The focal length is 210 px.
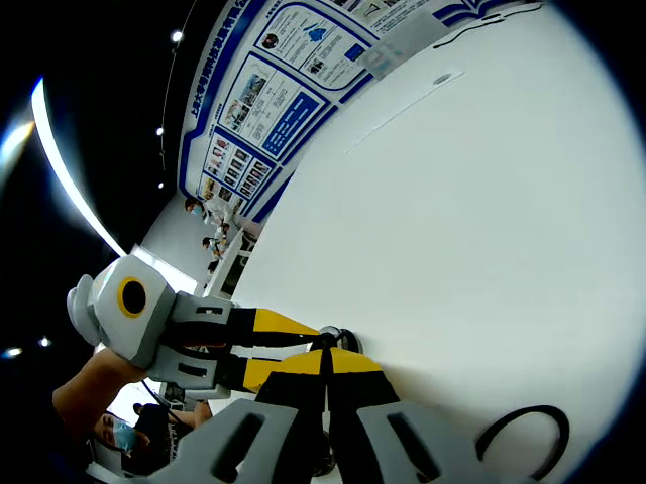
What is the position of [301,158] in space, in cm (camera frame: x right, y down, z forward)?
(-32.4, -114.6, 250.2)

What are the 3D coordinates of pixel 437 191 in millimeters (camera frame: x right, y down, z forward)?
(88, -47, 149)

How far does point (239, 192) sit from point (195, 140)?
1172 mm

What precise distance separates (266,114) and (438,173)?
2483 millimetres

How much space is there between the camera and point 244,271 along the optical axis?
25.34 inches

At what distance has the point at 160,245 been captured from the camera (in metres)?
3.23

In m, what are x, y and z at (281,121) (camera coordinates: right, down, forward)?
(-0.520, -1.456, 2.069)

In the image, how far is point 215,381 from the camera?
0.11 m

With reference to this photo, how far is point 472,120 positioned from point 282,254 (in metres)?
0.36

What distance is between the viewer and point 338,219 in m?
0.27

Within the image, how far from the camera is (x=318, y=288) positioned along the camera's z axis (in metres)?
0.22

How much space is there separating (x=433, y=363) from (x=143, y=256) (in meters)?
4.61

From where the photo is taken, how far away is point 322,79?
61.64 inches

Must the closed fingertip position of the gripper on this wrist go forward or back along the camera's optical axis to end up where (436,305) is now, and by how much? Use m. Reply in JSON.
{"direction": "back", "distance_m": 0.019}

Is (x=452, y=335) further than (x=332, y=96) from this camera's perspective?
No

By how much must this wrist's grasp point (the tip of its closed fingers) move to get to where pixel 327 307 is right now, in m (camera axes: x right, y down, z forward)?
(-0.004, -0.010, 0.065)

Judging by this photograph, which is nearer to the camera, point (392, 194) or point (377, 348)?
point (377, 348)

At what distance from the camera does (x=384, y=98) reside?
0.44 m

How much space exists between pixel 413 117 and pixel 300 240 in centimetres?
26.7

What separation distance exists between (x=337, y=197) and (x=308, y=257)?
0.346 ft

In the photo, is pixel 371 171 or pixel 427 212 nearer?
pixel 427 212

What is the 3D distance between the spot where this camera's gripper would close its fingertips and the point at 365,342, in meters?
0.02

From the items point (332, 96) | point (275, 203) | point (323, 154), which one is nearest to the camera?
point (323, 154)

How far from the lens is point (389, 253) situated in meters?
0.16

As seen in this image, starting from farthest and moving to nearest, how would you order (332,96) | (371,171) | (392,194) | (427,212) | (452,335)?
(332,96), (371,171), (392,194), (427,212), (452,335)

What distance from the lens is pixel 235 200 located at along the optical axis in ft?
11.31

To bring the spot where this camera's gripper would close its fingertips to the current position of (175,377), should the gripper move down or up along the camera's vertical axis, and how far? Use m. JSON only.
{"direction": "down", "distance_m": 0.028}
